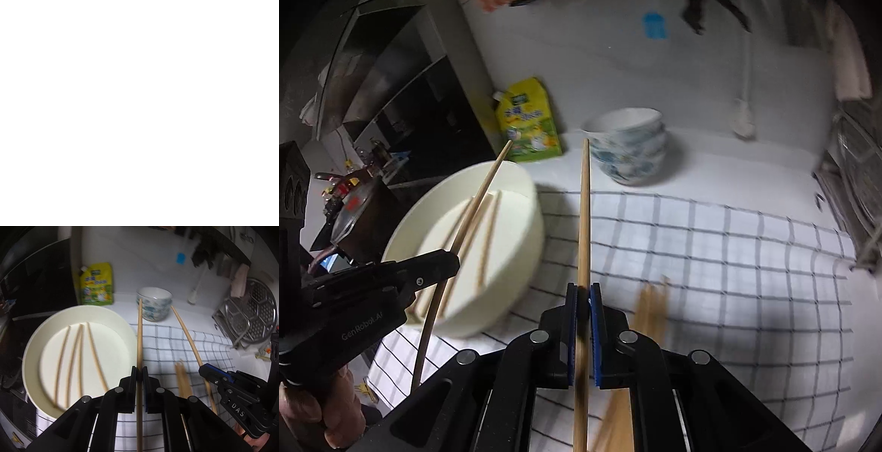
Input: What's the z-distance of the surface at (59, 405) from the camera?
a. 276 millimetres
b. 150 millimetres
c. 508 millimetres
d. 82 millimetres
Output: b. 150 millimetres
Input: What's the z-distance of the round cream-white tub at (122, 320) from the camera?
a. 143 millimetres
b. 250 millimetres
Output: b. 250 millimetres
Input: What's the z-distance of the surface at (104, 256) from the camera?
a. 830 millimetres
b. 573 millimetres
c. 273 millimetres
d. 396 millimetres
Output: c. 273 millimetres
